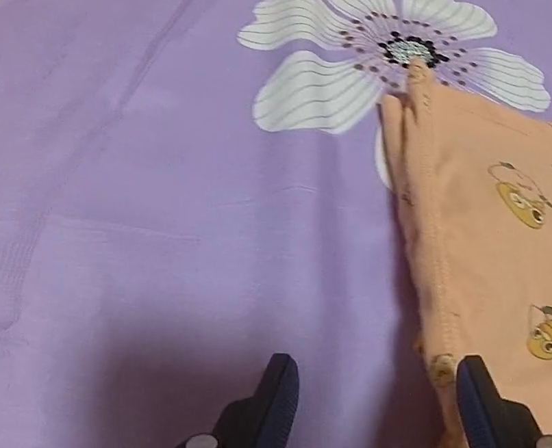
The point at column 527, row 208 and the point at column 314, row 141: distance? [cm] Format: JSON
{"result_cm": 11.4}
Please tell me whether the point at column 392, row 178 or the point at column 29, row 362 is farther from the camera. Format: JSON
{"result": "point at column 392, row 178"}
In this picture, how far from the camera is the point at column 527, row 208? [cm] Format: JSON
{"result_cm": 18.4}
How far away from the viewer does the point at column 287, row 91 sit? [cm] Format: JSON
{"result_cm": 22.4}
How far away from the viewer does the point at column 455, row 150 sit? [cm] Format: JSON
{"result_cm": 19.8}
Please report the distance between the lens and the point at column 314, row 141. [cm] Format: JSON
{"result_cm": 20.8}
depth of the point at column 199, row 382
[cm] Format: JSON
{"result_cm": 14.5}
